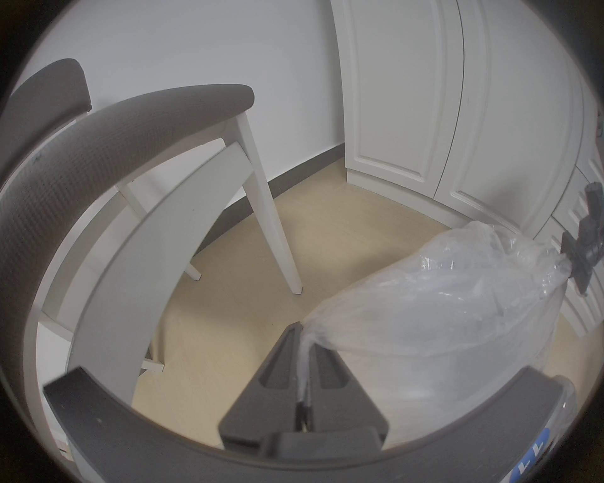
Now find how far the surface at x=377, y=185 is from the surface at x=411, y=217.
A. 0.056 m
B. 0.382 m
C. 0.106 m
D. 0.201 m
D
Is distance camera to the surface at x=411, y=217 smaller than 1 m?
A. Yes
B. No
A
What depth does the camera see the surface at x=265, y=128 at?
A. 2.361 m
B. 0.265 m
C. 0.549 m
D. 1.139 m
C
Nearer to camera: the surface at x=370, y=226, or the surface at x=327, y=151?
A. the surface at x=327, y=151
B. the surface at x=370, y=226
B
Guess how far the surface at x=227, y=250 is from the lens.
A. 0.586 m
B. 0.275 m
A
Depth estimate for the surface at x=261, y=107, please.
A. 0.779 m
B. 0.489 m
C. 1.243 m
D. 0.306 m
B
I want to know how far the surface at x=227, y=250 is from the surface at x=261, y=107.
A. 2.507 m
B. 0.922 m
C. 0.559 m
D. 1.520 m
C
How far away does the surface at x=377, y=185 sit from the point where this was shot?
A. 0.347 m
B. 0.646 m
B
